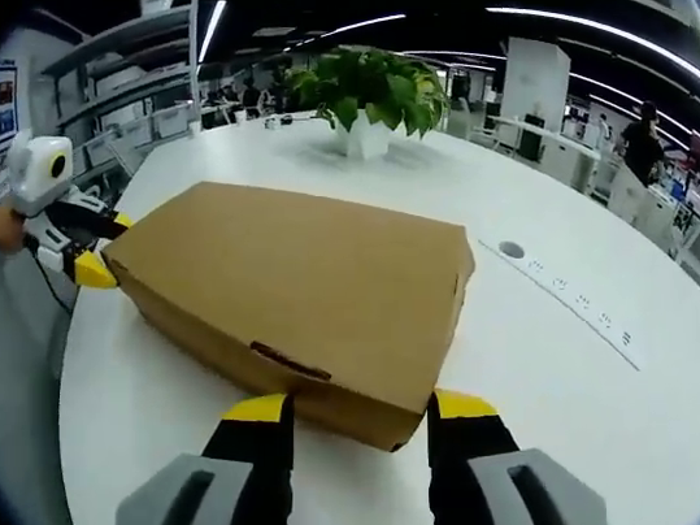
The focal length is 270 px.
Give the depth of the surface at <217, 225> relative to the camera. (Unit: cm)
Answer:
19.8
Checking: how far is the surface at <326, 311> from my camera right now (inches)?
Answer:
5.1
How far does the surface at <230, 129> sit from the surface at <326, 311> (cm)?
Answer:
146.9
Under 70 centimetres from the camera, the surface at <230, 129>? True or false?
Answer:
false
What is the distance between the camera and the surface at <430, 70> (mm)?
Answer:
482
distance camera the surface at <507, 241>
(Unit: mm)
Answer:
357
